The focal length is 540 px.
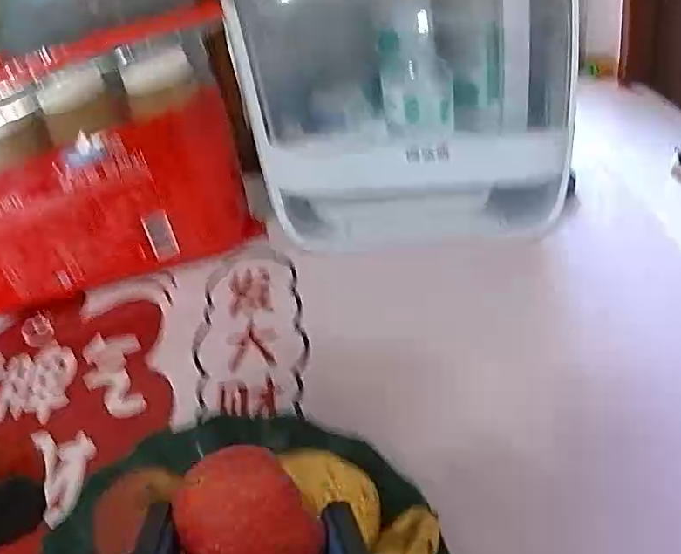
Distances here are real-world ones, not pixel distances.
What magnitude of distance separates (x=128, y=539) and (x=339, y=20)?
342 millimetres

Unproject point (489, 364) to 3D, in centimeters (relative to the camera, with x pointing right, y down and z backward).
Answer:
(10.5, 5.7, -35.9)

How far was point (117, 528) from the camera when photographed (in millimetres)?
225

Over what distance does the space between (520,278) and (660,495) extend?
202mm

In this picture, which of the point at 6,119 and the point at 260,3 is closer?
the point at 260,3

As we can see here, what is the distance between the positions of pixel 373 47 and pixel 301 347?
8.76 inches

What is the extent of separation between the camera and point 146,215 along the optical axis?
0.42 m

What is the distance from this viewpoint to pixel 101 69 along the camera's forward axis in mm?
366

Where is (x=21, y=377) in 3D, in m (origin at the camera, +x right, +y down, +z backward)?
(-0.269, 0.078, -0.387)

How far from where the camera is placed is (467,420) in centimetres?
32.6

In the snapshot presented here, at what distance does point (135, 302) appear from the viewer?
0.44 meters

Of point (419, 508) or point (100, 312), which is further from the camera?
point (100, 312)

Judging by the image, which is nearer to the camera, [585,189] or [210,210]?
[210,210]

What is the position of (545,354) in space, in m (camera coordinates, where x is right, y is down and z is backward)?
(0.148, 0.050, -0.361)

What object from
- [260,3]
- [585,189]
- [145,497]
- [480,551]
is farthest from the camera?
[585,189]

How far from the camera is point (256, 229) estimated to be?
0.49 metres

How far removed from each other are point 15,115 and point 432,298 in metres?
0.36

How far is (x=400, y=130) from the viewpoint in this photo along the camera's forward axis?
1.229 ft

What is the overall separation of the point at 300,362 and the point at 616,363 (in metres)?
0.23

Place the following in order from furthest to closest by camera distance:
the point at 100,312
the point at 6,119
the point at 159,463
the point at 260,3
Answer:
1. the point at 100,312
2. the point at 6,119
3. the point at 260,3
4. the point at 159,463

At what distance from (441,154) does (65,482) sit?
0.35 m

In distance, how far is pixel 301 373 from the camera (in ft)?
1.20

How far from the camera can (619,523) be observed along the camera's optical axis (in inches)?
10.32
